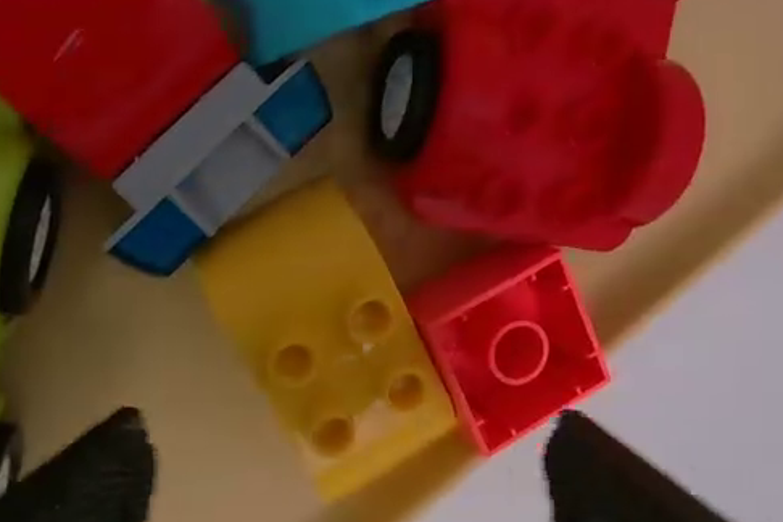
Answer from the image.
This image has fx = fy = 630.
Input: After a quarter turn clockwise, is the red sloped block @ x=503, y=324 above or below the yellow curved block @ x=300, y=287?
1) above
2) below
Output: 2)
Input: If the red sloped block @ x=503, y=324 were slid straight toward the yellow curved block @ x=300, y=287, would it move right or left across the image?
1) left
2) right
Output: 1)
